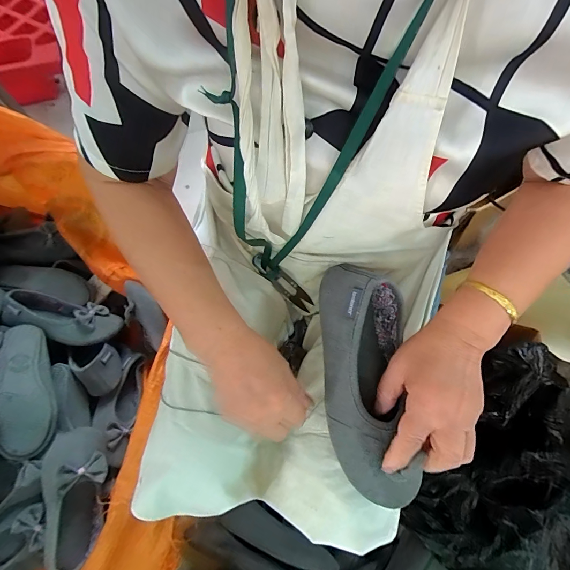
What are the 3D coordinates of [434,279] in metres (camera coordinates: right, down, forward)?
(0.191, -0.007, 0.423)

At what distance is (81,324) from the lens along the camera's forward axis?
0.681m

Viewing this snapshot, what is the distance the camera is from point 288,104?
20.9 centimetres

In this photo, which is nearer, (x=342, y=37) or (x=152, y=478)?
(x=342, y=37)

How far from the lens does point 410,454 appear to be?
0.955 ft

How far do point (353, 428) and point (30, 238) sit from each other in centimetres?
87.5

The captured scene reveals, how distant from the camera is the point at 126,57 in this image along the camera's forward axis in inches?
8.72

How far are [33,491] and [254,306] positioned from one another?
0.568 metres

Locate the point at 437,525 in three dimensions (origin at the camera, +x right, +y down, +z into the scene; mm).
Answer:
(247, 389, 537)

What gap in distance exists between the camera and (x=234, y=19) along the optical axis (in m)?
0.170

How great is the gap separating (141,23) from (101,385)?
26.14 inches

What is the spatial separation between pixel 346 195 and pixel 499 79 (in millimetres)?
115

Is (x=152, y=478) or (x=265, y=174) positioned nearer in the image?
(x=265, y=174)

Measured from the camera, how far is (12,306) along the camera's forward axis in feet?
2.237

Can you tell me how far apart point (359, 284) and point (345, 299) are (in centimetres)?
2.1

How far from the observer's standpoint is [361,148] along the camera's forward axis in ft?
0.736

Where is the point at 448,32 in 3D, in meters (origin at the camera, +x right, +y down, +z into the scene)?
(0.079, -0.122, 0.161)

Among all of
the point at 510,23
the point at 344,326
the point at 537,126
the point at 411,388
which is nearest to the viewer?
the point at 510,23

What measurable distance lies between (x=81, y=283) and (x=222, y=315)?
715 millimetres

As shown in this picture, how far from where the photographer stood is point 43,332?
68.0 cm

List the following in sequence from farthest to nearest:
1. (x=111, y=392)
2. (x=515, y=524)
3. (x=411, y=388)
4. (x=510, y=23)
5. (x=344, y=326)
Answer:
(x=111, y=392) > (x=515, y=524) > (x=344, y=326) > (x=411, y=388) > (x=510, y=23)

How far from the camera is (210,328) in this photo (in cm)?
31.2

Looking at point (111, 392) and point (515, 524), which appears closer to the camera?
point (515, 524)
